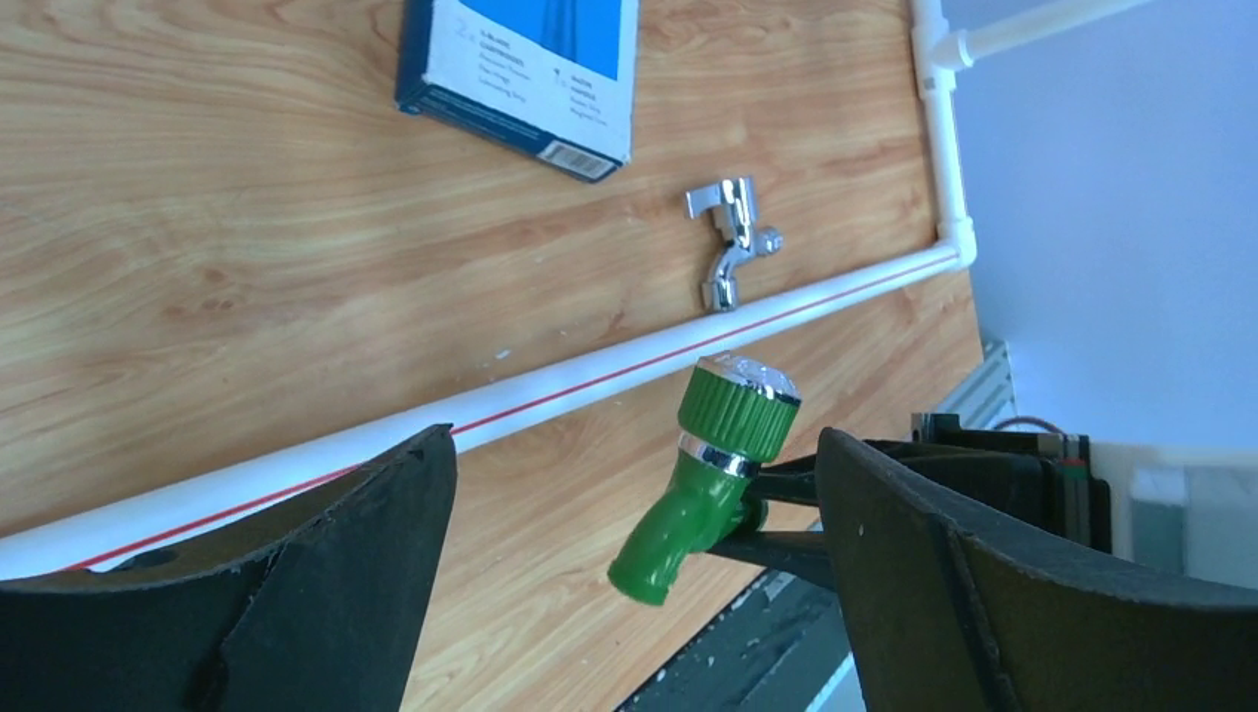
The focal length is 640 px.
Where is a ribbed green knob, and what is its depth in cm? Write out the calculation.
Location: (741, 401)
Endpoints: (689, 385), (790, 427)
Span in the image = sqrt((790 - 689)**2 + (427 - 385)**2) = 109 px
Actual span ~ 3.7 cm
Depth = focal length * actual span / span in the image = 640 * 3.7 / 109 = 21.7 cm
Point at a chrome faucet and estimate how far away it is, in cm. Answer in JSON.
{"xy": [727, 196], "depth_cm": 40.2}
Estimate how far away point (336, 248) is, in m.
0.268
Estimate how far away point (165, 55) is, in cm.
23.0
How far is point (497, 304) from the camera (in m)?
0.319
